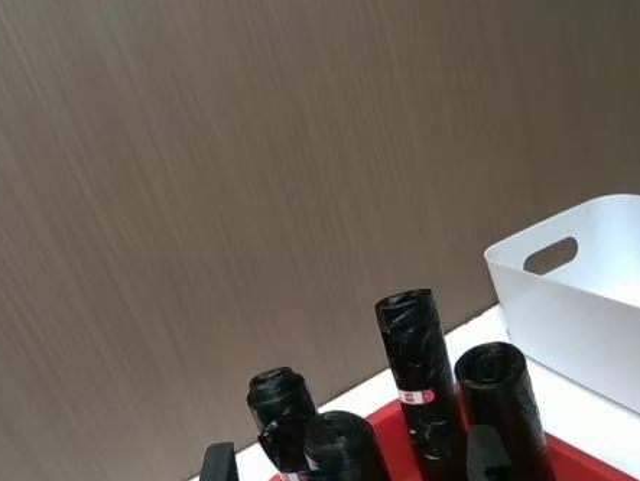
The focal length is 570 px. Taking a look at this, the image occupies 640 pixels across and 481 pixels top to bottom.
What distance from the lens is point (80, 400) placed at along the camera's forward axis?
507mm

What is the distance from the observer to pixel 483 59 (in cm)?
65.3

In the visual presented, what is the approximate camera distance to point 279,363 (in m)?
0.59

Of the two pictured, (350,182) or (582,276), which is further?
(582,276)

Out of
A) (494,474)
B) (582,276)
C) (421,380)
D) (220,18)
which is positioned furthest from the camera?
(582,276)

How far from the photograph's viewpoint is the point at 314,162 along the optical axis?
1.912 ft

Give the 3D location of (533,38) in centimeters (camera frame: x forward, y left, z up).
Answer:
(68.0, -25.4, 24.0)

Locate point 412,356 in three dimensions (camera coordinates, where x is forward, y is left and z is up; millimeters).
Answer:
(415, -68, -85)

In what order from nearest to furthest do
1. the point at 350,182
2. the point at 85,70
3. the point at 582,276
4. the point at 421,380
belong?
the point at 421,380 < the point at 85,70 < the point at 350,182 < the point at 582,276

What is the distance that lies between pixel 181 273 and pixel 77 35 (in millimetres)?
222

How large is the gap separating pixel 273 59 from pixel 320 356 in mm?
306

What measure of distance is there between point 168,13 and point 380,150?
0.807 ft

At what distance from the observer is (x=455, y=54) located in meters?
0.64

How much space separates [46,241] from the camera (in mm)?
487

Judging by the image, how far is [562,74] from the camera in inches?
27.82

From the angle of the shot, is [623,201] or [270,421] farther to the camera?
[623,201]

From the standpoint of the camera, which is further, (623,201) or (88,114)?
(623,201)

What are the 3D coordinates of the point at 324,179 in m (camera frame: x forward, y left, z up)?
(0.590, -0.005, 0.062)

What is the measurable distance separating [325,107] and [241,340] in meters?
0.25

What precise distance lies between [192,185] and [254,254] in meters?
0.09

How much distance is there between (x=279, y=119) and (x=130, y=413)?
315 millimetres

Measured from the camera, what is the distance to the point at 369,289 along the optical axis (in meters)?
0.63

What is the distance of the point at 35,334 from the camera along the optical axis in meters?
0.49
